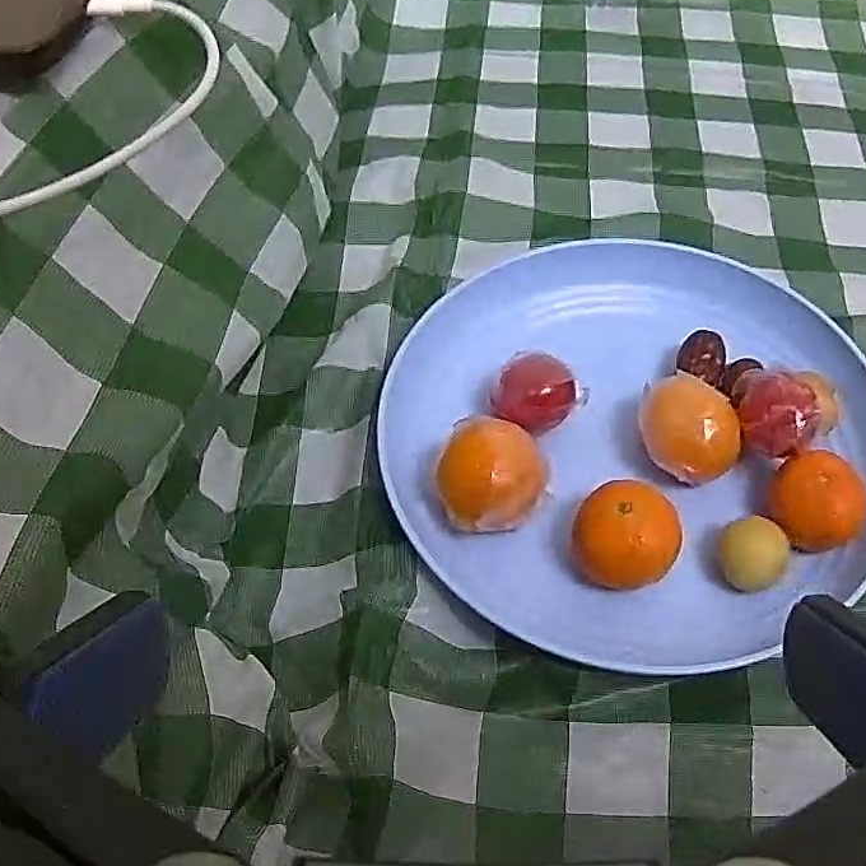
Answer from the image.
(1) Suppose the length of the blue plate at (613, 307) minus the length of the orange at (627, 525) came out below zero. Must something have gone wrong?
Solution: yes
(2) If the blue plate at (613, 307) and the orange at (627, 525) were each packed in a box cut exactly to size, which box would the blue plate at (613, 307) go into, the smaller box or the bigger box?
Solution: the bigger box
